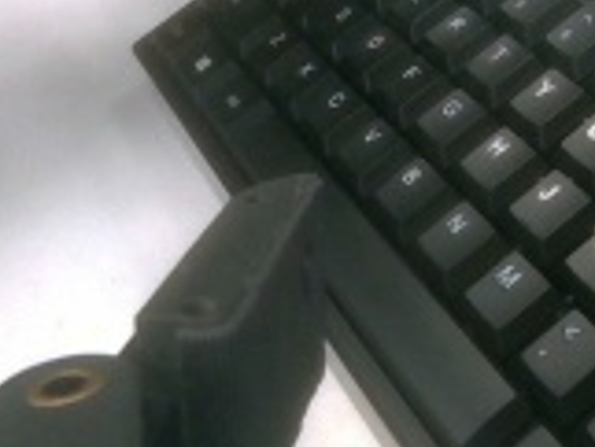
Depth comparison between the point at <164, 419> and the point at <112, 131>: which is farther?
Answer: The point at <112, 131>.
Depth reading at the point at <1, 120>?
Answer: 31.4 cm.
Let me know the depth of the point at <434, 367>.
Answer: 16.0 cm.
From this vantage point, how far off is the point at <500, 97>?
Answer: 19.0 cm.
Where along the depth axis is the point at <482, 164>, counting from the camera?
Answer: 17.8 cm.
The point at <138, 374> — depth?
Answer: 7.4 cm.
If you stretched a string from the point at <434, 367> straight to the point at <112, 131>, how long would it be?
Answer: 16.1 cm.
